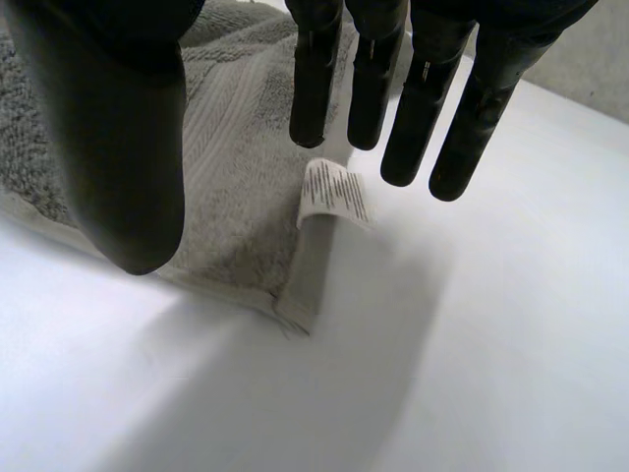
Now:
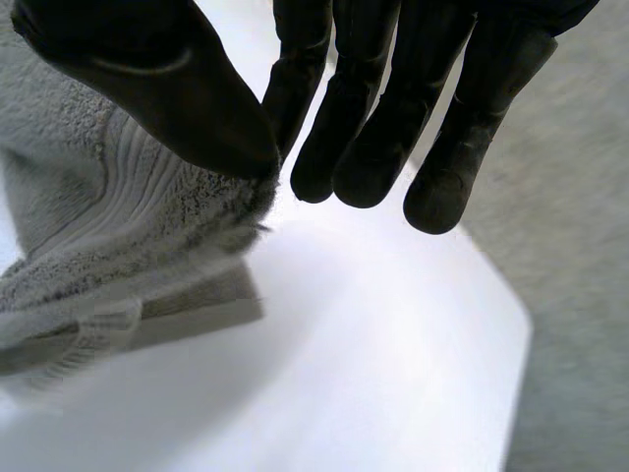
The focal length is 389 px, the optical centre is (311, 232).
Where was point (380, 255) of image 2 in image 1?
[561, 174]
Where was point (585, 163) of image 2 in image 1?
out of view
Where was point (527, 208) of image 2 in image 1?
out of view
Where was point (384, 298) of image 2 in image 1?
[601, 218]
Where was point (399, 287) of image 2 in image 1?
[607, 202]
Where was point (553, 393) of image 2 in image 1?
out of view
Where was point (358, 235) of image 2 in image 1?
[523, 161]
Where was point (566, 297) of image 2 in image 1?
out of view
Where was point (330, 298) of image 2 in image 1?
[545, 238]
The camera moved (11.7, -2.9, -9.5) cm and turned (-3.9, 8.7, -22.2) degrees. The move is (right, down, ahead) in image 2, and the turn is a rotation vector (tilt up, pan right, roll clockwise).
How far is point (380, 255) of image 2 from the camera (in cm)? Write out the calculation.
Same point in image 1: (561, 174)
Lens distortion: small
With the camera's turn undone = (561, 174) rotated by (3.9, -8.7, 22.2) degrees = (494, 234)
Disparity in x = 494 − 380 = 114 px
Pixels from centre = 494 − 311 = 183 px
Depth = (focal length × move right − pixels from centre × move ahead) / disparity = (389 × 11.7 − 183 × (-9.5)) / 114 = (4551.3 − (-1738.5)) / 114 = 6289.8 / 114 = 55.2 cm
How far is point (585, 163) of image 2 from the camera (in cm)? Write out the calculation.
Same point in image 1: out of view, so can't triangulate
Estimated depth ≈ 56.7 cm
